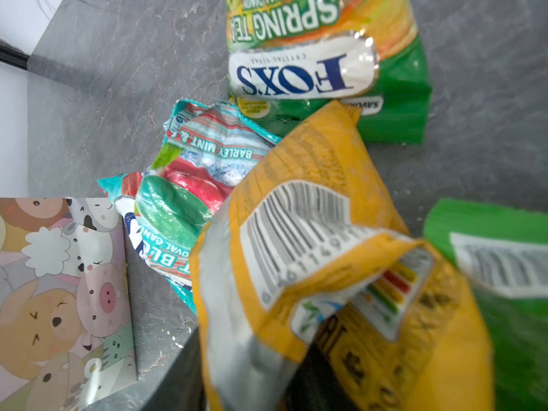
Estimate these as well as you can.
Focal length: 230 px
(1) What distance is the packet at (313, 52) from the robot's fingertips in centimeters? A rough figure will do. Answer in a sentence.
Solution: Measured from the fingertips, the packet at (313, 52) is 12 cm away.
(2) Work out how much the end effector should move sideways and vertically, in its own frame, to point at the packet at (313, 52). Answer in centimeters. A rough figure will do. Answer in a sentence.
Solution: In the end effector's frame, pointing the fingers straight at the packet at (313, 52) calls for a shift of 3 cm to the right and 10 cm up.
